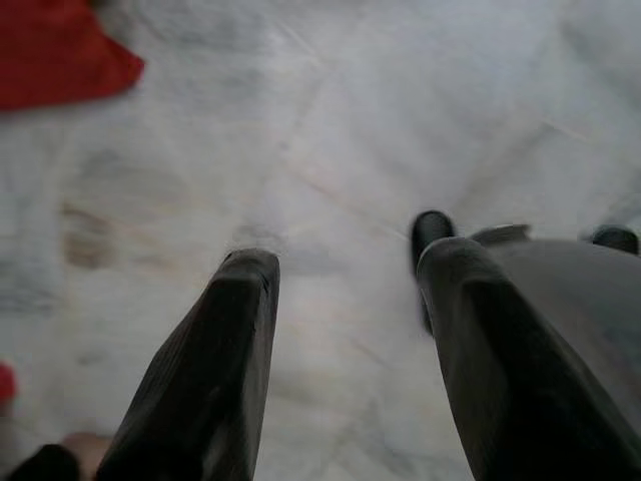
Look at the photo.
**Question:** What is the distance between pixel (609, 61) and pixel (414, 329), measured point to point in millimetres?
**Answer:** about 461 millimetres

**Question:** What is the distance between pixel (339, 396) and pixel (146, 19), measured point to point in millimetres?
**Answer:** about 644 millimetres

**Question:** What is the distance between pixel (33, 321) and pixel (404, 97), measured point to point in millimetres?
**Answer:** about 801 millimetres

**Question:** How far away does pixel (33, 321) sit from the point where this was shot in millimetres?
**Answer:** about 791 millimetres

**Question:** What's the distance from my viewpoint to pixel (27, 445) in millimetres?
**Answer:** about 839 millimetres

